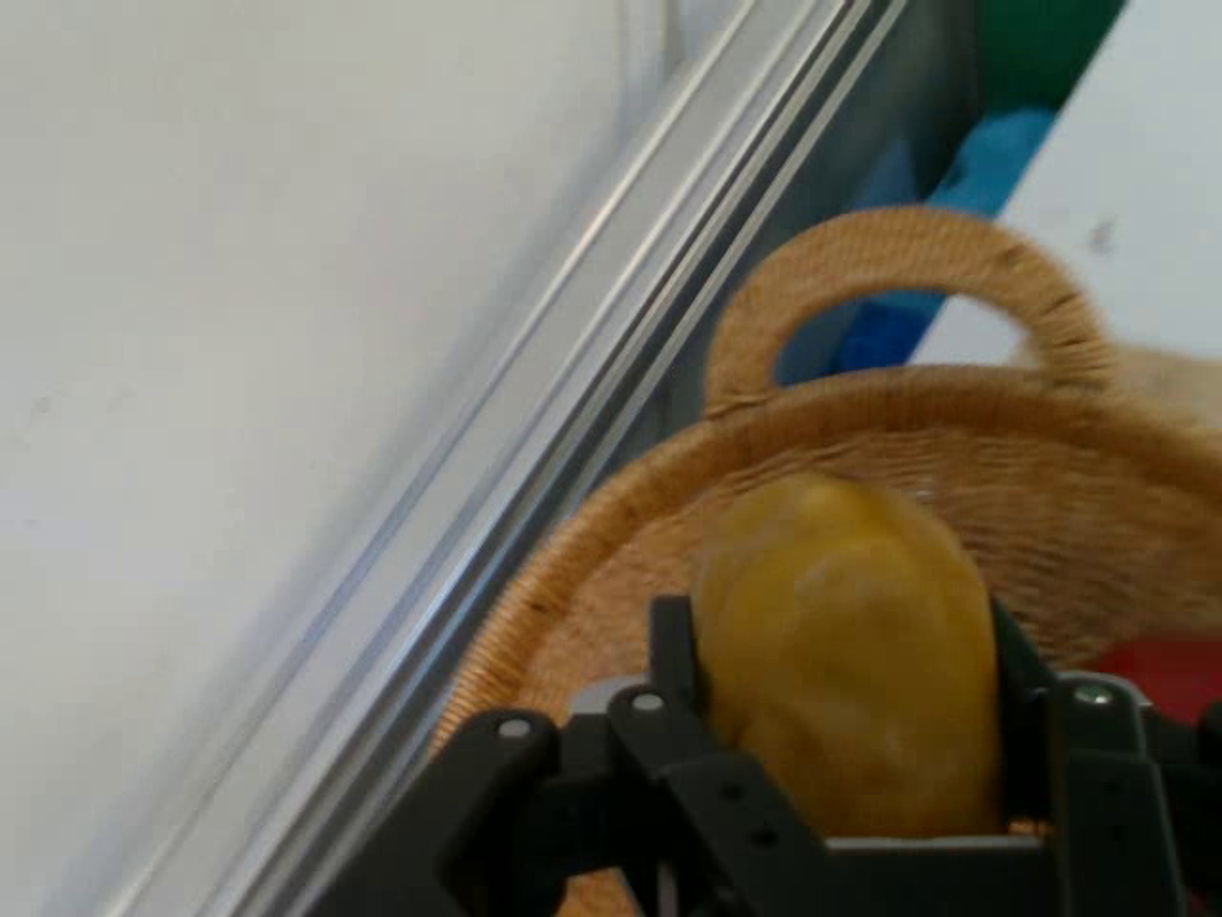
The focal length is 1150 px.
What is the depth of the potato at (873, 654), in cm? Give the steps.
True size ≈ 3.8 cm
Edge pixels: (702, 663), (994, 648)
Size in pixels = √((994 − 702)² + (663 − 648)²) = 292 px
Depth = focal length × true size ÷ size in pixels = 1150 × 3.8 ÷ 292 = 15.0 cm
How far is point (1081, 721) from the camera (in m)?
0.13
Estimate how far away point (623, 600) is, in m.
0.36
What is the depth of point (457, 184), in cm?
49.9
